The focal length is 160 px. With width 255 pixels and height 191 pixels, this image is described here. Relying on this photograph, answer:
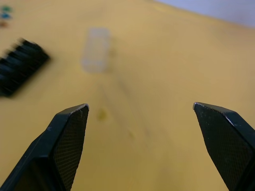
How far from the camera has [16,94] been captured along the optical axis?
0.217 m

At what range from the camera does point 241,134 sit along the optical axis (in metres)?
0.062

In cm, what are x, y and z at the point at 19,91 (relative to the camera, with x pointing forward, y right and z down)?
(22.1, -15.5, -0.4)

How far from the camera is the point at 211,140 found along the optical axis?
0.083 m

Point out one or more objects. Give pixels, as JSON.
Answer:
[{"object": "cover", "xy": [96, 49]}]

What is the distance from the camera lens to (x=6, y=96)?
214mm

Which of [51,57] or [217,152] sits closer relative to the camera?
[217,152]

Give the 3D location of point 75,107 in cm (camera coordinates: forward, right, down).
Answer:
(8.9, -3.0, 0.8)

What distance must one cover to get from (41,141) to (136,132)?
5.31 inches

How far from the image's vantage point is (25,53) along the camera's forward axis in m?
0.238

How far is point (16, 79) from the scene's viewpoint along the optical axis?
0.224 meters

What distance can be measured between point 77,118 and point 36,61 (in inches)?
8.26

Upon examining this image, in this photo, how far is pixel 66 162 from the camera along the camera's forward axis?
66 millimetres

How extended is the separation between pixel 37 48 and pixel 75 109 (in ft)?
0.711

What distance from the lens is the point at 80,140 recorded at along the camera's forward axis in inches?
3.38

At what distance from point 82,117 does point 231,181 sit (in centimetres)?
7.9

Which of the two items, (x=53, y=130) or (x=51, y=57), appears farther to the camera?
(x=51, y=57)

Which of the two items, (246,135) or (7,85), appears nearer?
(246,135)
